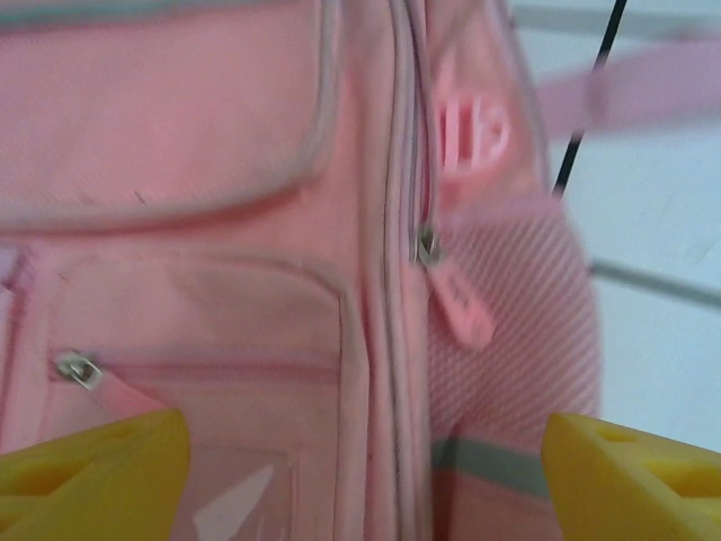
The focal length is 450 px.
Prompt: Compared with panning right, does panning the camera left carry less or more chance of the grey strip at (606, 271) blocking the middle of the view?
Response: less

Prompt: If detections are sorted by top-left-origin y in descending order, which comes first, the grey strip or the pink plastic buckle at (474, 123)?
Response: the grey strip

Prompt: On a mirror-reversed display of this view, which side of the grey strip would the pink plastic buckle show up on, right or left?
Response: right

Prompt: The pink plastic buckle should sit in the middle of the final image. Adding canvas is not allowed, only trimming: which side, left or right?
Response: left

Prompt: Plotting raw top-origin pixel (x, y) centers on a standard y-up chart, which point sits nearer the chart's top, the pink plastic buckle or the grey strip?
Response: the grey strip

